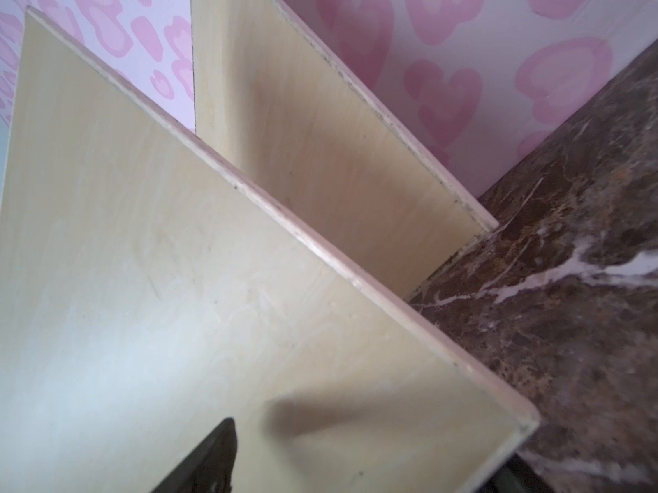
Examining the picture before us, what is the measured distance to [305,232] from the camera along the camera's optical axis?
84 mm

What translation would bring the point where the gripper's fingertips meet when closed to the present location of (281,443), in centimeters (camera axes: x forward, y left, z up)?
(0.1, 2.4, -1.2)

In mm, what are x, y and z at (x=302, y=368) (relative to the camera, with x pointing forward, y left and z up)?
(88, 8, -36)

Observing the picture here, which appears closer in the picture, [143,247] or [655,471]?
[655,471]

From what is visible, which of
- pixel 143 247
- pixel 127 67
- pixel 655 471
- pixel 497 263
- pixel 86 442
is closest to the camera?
pixel 655 471

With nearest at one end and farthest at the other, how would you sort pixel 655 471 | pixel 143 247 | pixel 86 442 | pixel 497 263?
pixel 655 471 < pixel 143 247 < pixel 86 442 < pixel 497 263

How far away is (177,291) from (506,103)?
27.8cm

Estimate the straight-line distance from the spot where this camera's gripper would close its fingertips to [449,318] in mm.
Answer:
150

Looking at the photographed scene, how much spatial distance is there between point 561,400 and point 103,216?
0.21m

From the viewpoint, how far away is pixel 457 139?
272mm

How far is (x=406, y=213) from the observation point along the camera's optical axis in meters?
0.16

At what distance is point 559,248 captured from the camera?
14.3cm

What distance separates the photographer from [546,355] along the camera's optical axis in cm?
12.2

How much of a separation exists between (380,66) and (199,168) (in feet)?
0.75

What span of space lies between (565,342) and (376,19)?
0.26 m

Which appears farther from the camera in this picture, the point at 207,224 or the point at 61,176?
the point at 61,176

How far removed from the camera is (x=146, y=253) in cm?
11.6

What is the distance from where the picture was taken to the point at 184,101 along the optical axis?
1.374 ft

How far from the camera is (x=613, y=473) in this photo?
8.3cm

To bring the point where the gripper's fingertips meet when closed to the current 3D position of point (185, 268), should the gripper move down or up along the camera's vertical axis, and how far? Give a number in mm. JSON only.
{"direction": "up", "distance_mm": 43}

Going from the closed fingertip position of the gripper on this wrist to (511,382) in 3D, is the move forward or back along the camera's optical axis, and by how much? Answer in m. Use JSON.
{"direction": "forward", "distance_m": 0.039}

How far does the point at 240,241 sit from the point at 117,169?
6.6 centimetres

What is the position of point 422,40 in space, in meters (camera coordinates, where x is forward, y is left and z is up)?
(0.228, -0.080, 0.163)

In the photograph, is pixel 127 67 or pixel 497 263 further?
pixel 127 67

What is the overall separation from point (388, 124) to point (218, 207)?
3.95 inches

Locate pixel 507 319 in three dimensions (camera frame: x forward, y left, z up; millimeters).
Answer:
(156, -106, -40)

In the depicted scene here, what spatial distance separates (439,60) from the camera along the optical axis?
23.3cm
